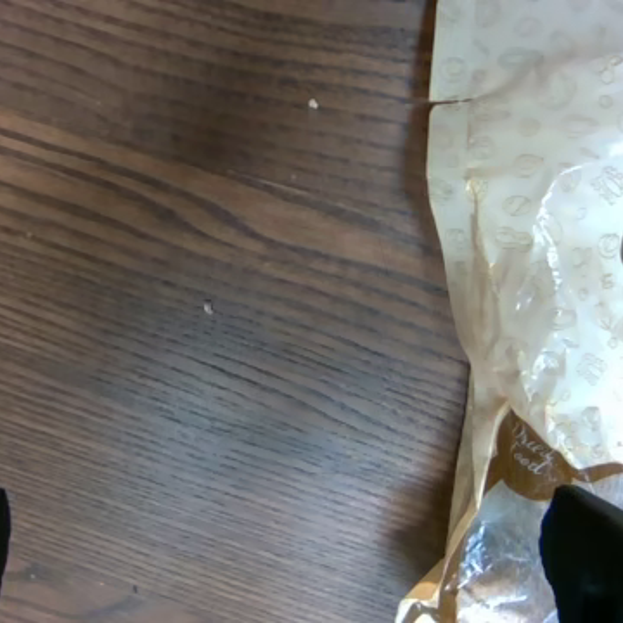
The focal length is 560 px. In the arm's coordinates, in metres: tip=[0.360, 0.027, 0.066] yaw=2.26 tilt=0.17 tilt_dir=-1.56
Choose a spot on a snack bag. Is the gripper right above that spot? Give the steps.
Snack bag: pixel (563, 243)
Where the gripper would land: (299, 342)
Gap right in the image ≈ 0.057 m
Gap up in the image ≈ 0.038 m
Image right, in the arm's axes = (cos(yaw), sin(yaw)) = (cos(2.26), sin(2.26)) = (-0.636, 0.772)
Image up, in the arm's axes = (-sin(yaw), cos(yaw)) = (-0.772, -0.636)
Move = gap right * image right + gap up * image up = 0.057 * (-0.636, 0.772) + 0.038 * (-0.772, -0.636) = (-0.066, 0.020) m
Target = tip + move = (0.360, 0.027) + (-0.066, 0.020) = (0.294, 0.047) m
Length of the move = sqrt((-0.066)^2 + 0.020^2) = 0.069 m
Lined up (within 0.02 m)? 0.069 >= 0.02, so no
